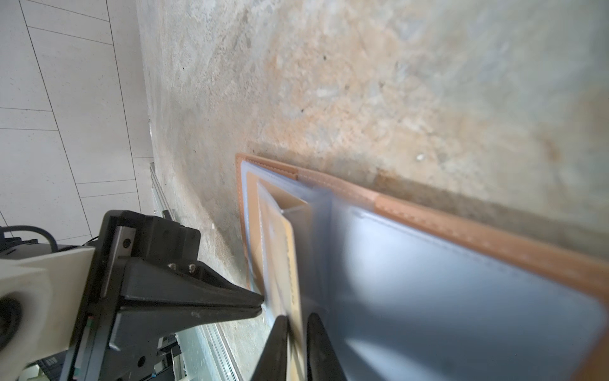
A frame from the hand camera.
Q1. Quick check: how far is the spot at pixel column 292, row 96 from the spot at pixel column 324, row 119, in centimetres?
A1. About 2.4 centimeters.

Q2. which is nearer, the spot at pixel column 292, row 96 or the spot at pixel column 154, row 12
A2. The spot at pixel column 292, row 96.

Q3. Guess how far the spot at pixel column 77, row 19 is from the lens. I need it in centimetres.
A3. About 41.8 centimeters.

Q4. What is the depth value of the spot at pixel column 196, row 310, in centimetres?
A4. About 12.5 centimeters.

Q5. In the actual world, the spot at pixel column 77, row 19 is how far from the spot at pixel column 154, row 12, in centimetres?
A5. About 28.0 centimeters.

